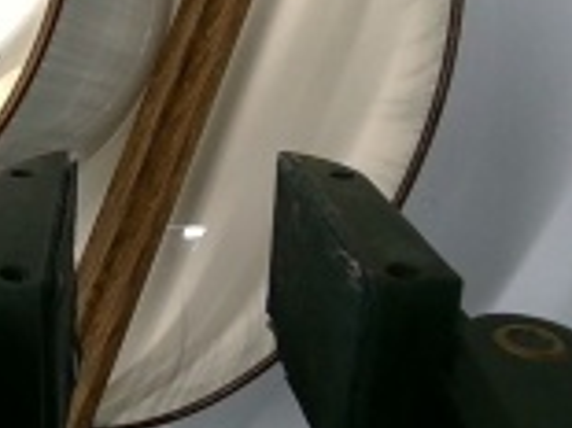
| line length the stick seen at (212, 57) to point (348, 94) | 3.2 centimetres |
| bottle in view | no |
